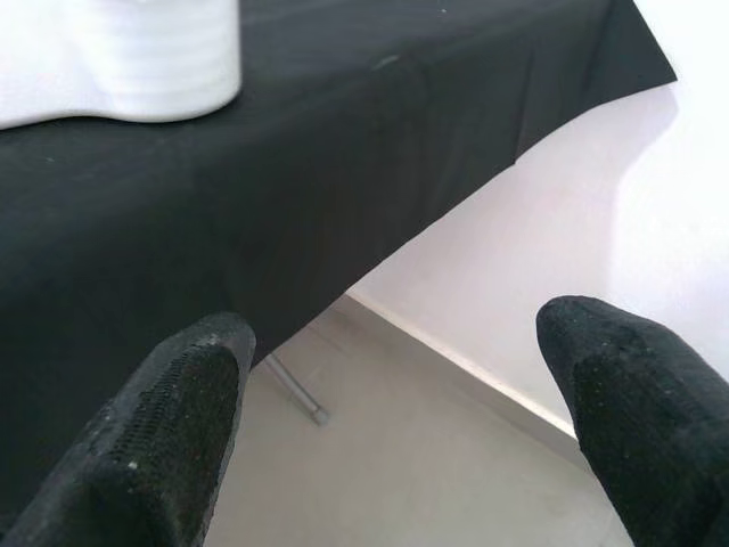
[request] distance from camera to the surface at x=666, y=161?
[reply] 0.523m
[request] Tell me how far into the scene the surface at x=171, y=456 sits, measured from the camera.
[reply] 0.062m
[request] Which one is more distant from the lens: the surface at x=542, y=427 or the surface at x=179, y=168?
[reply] The surface at x=542, y=427
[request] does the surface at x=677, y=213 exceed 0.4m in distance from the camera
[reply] Yes
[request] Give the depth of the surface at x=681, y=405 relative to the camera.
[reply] 0.062m
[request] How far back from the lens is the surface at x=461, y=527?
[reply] 0.835m
